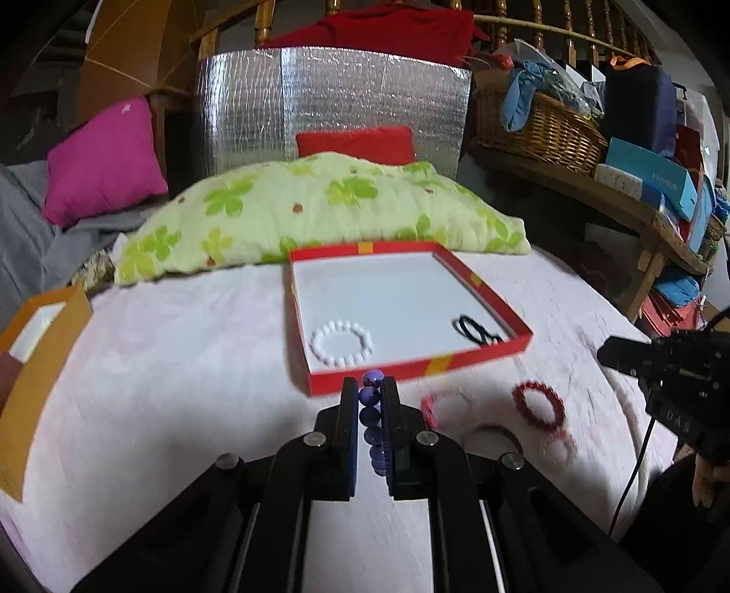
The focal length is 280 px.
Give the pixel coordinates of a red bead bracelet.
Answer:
(539, 406)

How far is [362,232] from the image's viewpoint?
18.28 inches

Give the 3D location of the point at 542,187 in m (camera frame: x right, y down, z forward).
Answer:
(0.788, -0.557, 0.965)

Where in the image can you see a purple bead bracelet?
(371, 420)

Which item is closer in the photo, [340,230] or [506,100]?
[340,230]

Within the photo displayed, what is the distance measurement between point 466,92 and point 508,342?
1.015m

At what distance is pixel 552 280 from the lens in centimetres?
51.3

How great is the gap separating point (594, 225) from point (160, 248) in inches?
48.13

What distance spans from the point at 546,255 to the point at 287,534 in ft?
2.695

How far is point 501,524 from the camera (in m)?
0.047

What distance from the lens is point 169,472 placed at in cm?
16.2

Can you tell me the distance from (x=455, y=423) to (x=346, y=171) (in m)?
0.550

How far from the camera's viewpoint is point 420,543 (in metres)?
0.146

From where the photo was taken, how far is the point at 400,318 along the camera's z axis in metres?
0.345

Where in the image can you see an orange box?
(41, 361)

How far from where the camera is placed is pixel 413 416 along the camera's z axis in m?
0.092

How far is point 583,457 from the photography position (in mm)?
188

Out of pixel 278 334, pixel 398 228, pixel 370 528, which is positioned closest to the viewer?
pixel 370 528

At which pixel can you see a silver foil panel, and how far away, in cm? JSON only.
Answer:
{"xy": [329, 105], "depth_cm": 79.0}

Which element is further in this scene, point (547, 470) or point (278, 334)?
point (278, 334)

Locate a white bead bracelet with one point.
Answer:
(341, 343)

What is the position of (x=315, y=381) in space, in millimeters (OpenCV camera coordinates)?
(-43, 58, 235)

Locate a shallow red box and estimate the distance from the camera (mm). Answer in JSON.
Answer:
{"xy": [420, 367], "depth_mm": 260}
